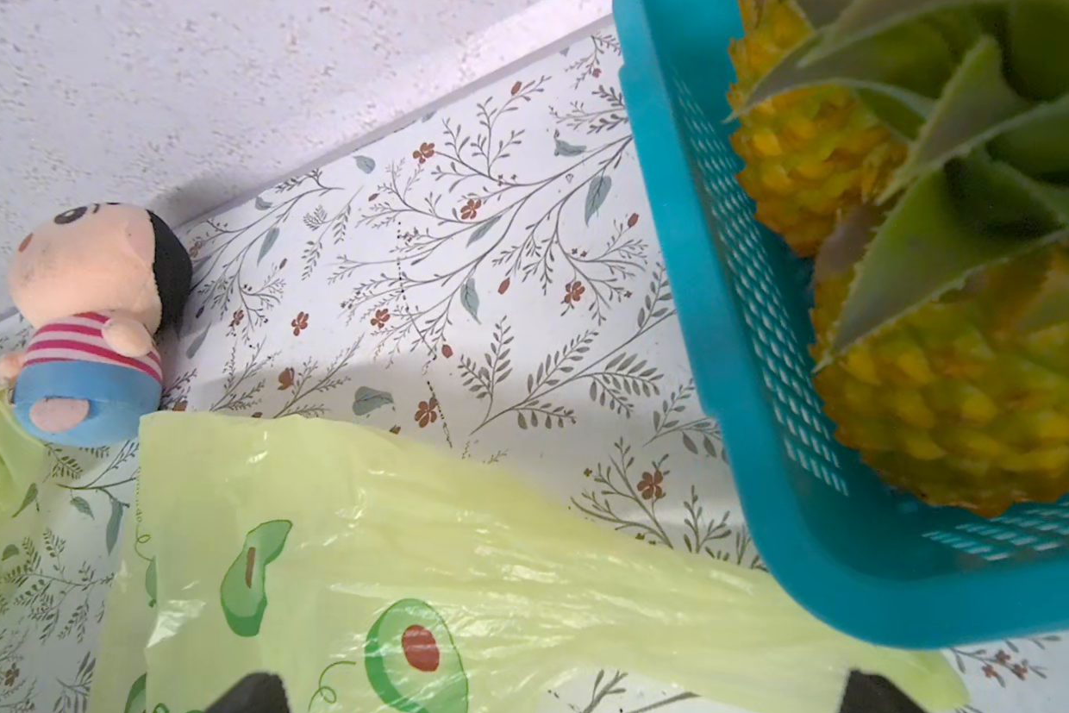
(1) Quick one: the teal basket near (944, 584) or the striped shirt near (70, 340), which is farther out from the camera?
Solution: the striped shirt
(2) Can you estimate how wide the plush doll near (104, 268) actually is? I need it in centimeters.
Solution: ~10.3 cm
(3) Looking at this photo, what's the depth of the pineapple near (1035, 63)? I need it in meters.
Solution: ~0.088 m
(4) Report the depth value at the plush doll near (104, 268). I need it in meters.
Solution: ~0.404 m
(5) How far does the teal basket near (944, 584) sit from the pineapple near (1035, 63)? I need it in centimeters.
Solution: ~9.8 cm
